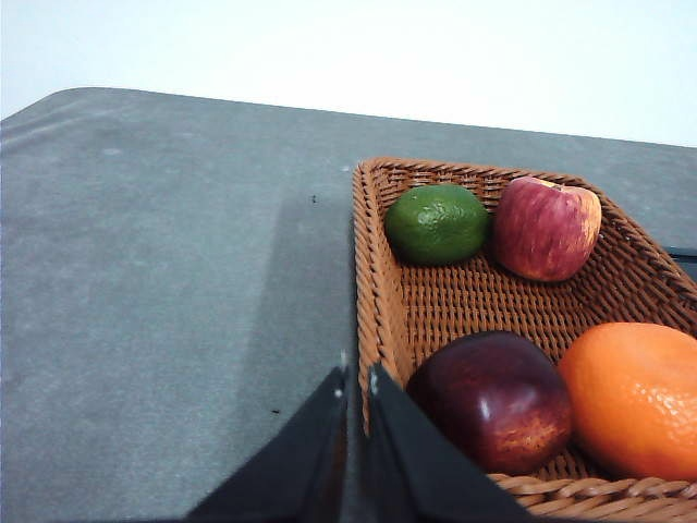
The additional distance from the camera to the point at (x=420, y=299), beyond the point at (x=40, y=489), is five inches.
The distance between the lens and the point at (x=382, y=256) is eleven inches.
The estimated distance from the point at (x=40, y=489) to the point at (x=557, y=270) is twelve inches.
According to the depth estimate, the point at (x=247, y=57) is twenty-six inches from the camera.
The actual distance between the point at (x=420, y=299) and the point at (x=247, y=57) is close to nineteen inches.
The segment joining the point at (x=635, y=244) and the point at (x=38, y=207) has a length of eighteen inches.
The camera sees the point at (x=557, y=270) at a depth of thirteen inches.
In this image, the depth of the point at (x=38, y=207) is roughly sixteen inches.
